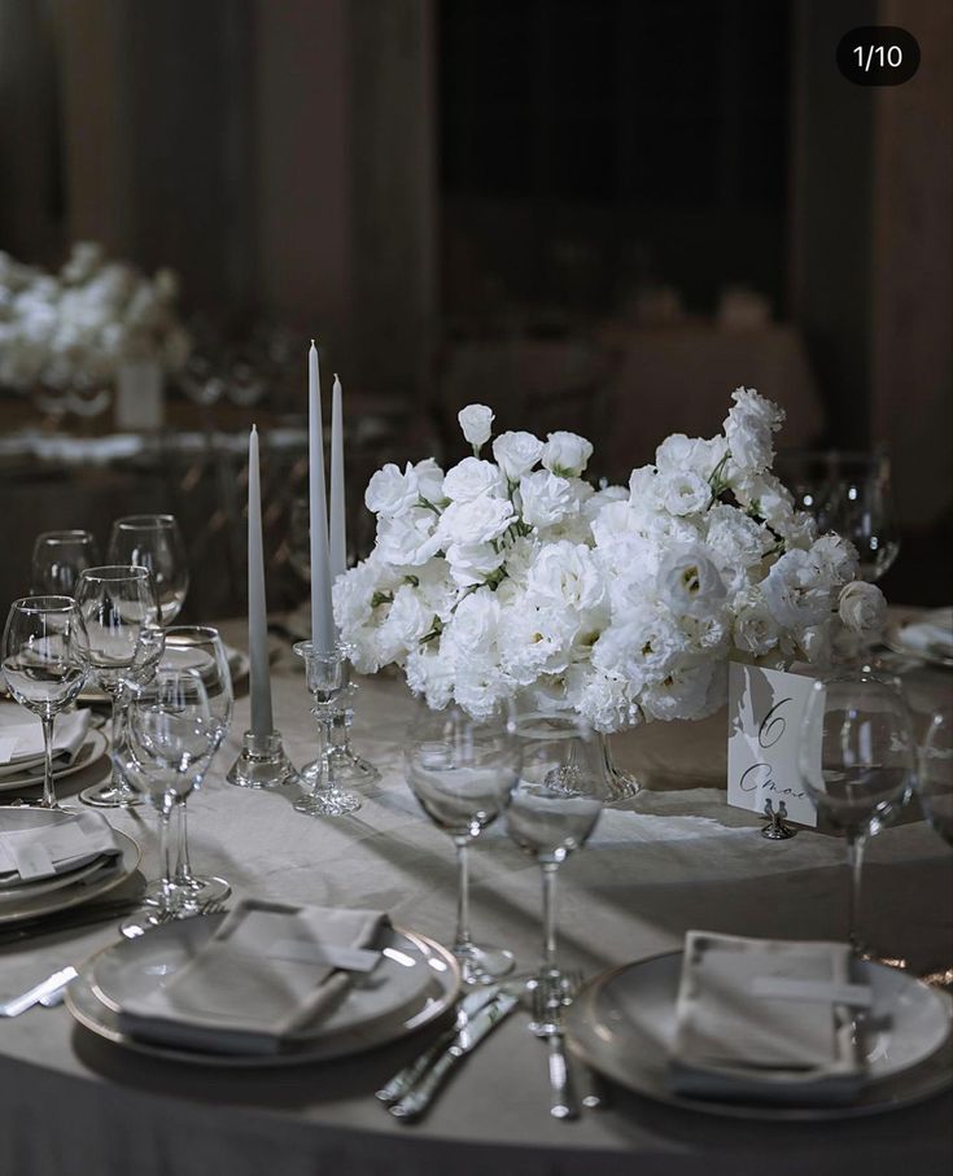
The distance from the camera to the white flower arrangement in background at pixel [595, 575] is 2.1 metres.
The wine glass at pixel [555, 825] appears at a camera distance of 1.8 metres.
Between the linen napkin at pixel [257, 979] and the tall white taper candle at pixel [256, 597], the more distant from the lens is the tall white taper candle.
